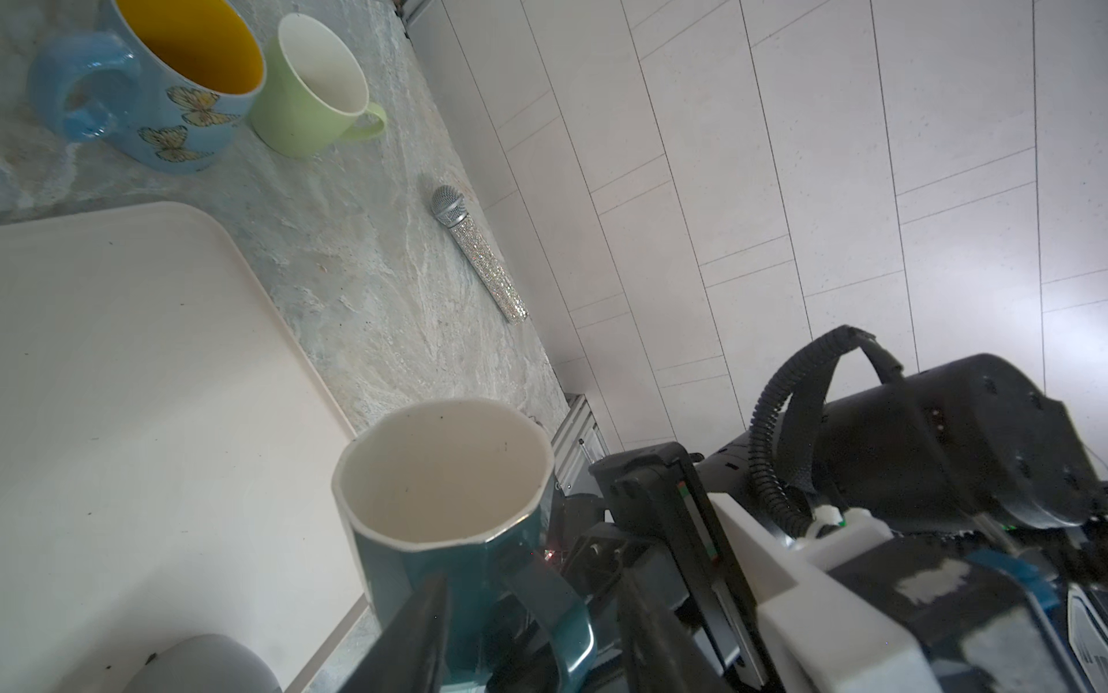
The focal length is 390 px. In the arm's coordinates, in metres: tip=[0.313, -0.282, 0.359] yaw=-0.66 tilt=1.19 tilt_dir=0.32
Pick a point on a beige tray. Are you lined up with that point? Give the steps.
Beige tray: at (175, 429)
Going straight down, the gripper lands at: (158, 559)
Error right in the image ≈ -0.016 m (measured parallel to the ground, though from here the point appears right of the landing spot)
Error up in the image ≈ 0.085 m
Image right, in the arm's axes = (cos(yaw), sin(yaw)) = (cos(-0.66), sin(-0.66)) = (0.790, -0.613)
Image up, in the arm's axes = (-sin(yaw), cos(yaw)) = (0.613, 0.790)
Move = error right × image right + error up × image up = -0.016 × (0.790, -0.613) + 0.085 × (0.613, 0.790) = (0.039, 0.077) m
Target = tip + move = (0.313, -0.282) + (0.039, 0.077) = (0.352, -0.205) m
Distance to move = √(0.039² + 0.077²) = 0.086 m
Lined up (within 0.02 m)? 0.086 ≥ 0.02, so no
